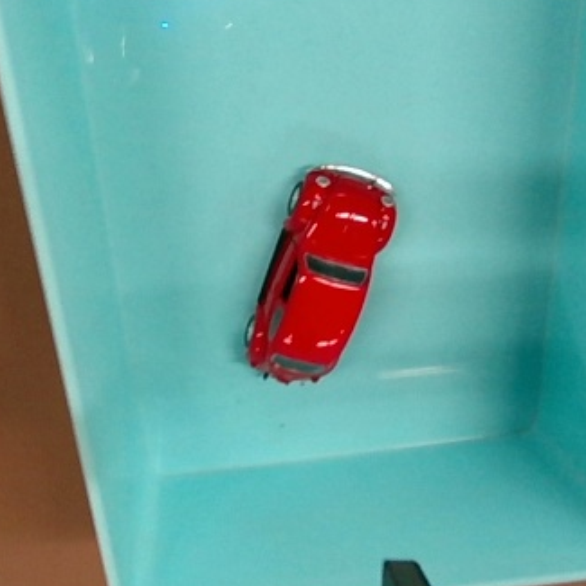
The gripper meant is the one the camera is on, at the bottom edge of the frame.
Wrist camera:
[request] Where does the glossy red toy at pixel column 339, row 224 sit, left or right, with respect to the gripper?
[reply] I'd say right.
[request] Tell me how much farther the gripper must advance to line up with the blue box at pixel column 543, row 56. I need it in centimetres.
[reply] 16.4cm.
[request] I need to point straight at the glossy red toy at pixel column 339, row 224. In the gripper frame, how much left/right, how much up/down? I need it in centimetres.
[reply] Move the gripper 6.1cm right and 8.5cm up.
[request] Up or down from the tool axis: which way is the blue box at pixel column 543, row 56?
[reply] It's up.
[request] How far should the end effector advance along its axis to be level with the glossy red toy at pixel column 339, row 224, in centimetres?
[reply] Something like 15.7cm.
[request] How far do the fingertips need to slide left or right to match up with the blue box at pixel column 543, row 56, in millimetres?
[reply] 153mm right.
